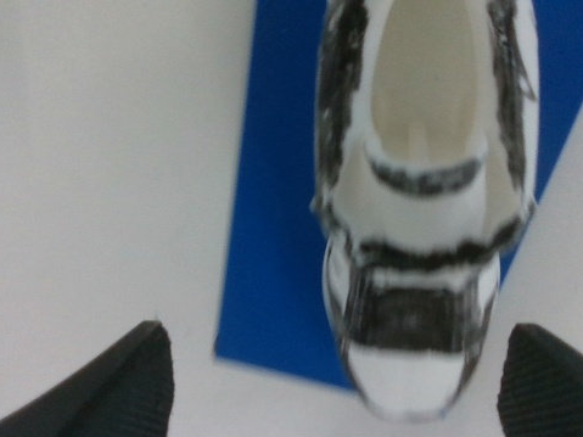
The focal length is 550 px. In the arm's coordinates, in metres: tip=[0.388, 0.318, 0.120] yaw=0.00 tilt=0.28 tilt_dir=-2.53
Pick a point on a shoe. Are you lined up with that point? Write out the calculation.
Shoe: at (421, 207)
Where the gripper would land: (367, 247)
Gap right in the picture ~ 0.014 m
Gap up in the picture ~ 0.015 m
Picture right, in the arm's axes = (cos(yaw), sin(yaw)) = (cos(0.00), sin(0.00)) = (1.000, 0.000)
Picture up, in the arm's axes = (-sin(yaw), cos(yaw)) = (0.000, 1.000)
Move = gap right * picture right + gap up * picture up = 0.014 * (1.000, 0.000) + 0.015 * (0.000, 1.000) = (0.014, 0.015) m
New position = tip + move = (0.388, 0.318) + (0.014, 0.015) = (0.402, 0.333) m
Length of the move = sqrt(0.014**2 + 0.015**2) = 0.021 m
Lined up (within 0.02 m)? 0.021 >= 0.02, so no
